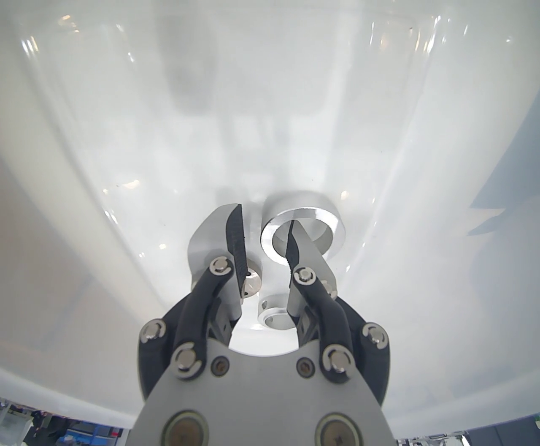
When you look at this photo, can you tell me which of the two, the surface at (236, 198) or the round fastener at (252, 283), is positioned farther away from the camera that took it?
the round fastener at (252, 283)
Depth-wise, how much farther is the surface at (149, 291) than the surface at (208, 58)?
about 4.4 inches
what is distance of the surface at (473, 277) to the camera
about 6.8 inches
Compute the depth of the surface at (347, 296) in camera coordinates.
about 7.5 inches
If I'm looking through this camera, how far away is the surface at (65, 265)?
about 6.0 inches
